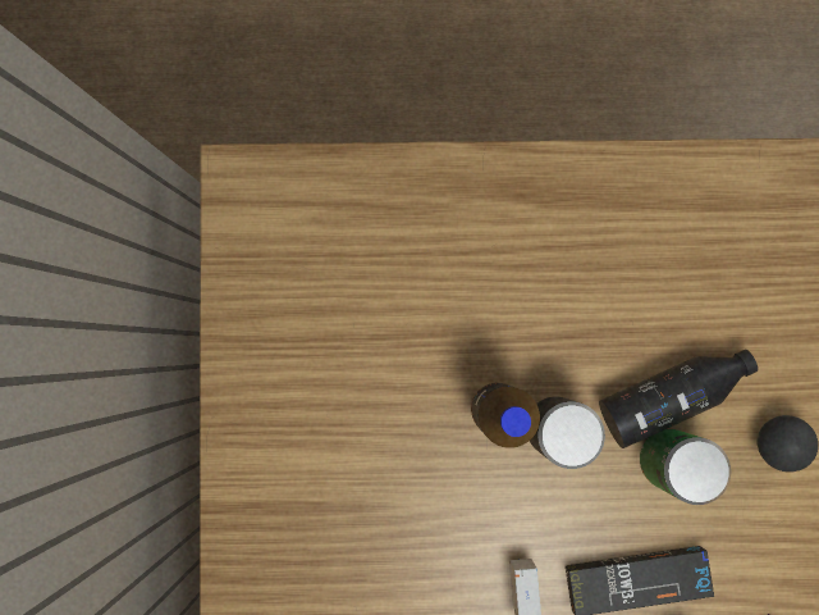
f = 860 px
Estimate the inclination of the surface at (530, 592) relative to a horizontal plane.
Approximately 0°
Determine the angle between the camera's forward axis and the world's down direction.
Approximately 3°
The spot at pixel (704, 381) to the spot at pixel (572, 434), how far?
Approximately 17.9 cm
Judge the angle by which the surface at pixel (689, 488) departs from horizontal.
Approximately 0°
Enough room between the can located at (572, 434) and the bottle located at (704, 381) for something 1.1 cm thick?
Yep
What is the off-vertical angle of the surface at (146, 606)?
Approximately 0°
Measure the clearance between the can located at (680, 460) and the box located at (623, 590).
Approximately 7.2 cm
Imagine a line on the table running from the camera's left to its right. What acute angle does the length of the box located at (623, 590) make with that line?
Approximately 8°
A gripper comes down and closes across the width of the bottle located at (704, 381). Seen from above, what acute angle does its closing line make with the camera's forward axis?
Approximately 24°
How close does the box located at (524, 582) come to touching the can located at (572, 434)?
Approximately 12.5 cm
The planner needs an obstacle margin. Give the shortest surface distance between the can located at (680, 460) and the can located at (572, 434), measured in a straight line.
Approximately 7.0 cm
